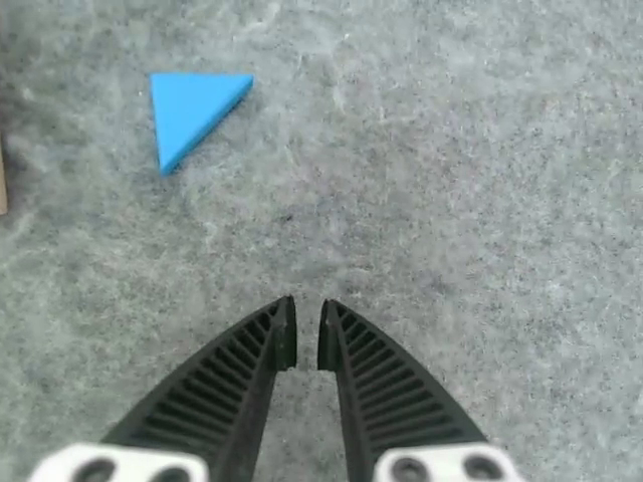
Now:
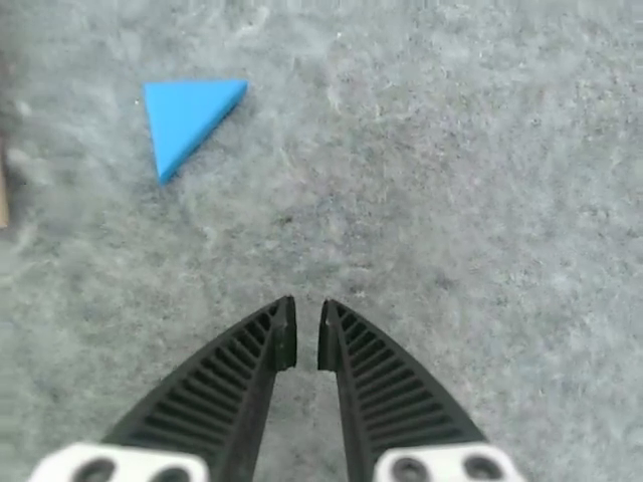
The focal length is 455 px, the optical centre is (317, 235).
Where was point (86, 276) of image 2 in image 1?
[82, 266]
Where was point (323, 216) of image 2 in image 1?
[323, 216]
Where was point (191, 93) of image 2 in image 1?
[196, 86]
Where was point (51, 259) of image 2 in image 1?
[47, 248]
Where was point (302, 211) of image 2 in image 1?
[303, 209]
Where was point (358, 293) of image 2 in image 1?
[354, 294]
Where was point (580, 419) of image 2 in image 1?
[566, 425]
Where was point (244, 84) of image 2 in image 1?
[250, 80]
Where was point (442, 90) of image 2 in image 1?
[447, 96]
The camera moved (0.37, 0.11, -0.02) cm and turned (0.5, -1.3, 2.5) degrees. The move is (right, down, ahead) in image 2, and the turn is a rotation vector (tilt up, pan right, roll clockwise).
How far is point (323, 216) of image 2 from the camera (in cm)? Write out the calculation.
In image 1: (323, 216)
Lens distortion: small
Corrected for the turn = (323, 216) rotated by (-0.5, 1.3, -2.5) degrees = (333, 219)
Parallax in x = 333 - 323 = 10 px
Pixels from centre = 333 - 317 = 16 px
Depth = (focal length · move right - pixels from centre · move ahead) / parallax = (455 · 0.37 - 16 · (-0.02)) / 10 = (168.35 - (-0.32)) / 10 = 168.67 / 10 = 16.9 cm
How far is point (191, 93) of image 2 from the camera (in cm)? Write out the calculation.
In image 1: (196, 86)
Lens distortion: small
Corrected for the turn = (196, 86) rotated by (-0.5, 1.3, -2.5) degrees = (201, 96)
Parallax in x = 201 - 191 = 10 px
Pixels from centre = 201 - 317 = -116 px
Depth = (focal length · move right - pixels from centre · move ahead) / parallax = (455 · 0.37 - (-116) · (-0.02)) / 10 = (168.35 - 2.32) / 10 = 166.03 / 10 = 16.6 cm
